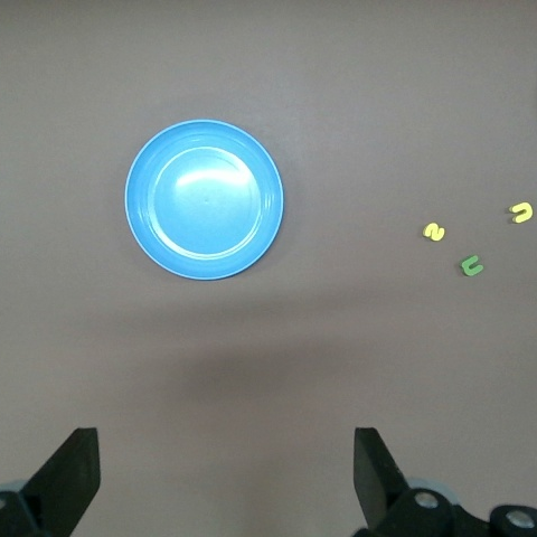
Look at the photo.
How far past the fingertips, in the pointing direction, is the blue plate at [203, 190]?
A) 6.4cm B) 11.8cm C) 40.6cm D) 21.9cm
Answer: C)
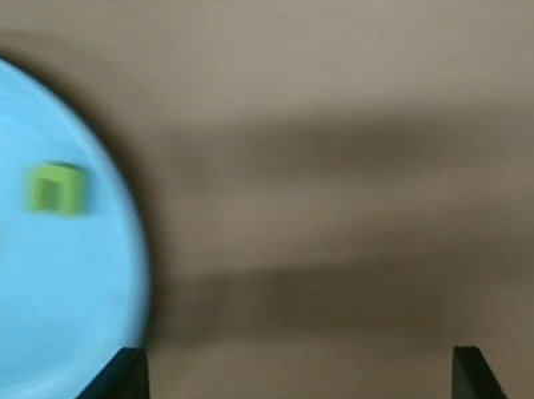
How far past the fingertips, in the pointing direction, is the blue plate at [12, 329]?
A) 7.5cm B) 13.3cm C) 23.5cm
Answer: A)
